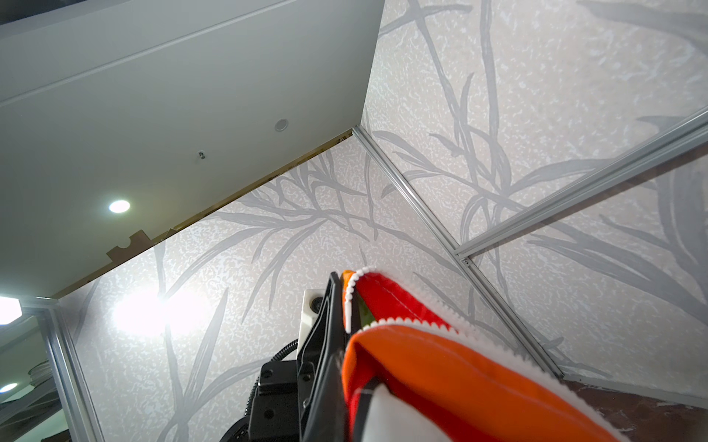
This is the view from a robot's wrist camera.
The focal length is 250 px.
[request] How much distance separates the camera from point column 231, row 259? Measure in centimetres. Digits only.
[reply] 75.3
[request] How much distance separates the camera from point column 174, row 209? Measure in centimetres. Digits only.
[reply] 229.2
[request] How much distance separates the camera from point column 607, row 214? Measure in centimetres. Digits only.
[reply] 43.0
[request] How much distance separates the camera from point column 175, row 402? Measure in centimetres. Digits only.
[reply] 62.6
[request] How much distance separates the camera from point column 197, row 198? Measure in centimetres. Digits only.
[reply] 235.7
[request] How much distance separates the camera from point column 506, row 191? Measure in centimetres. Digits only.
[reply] 57.1
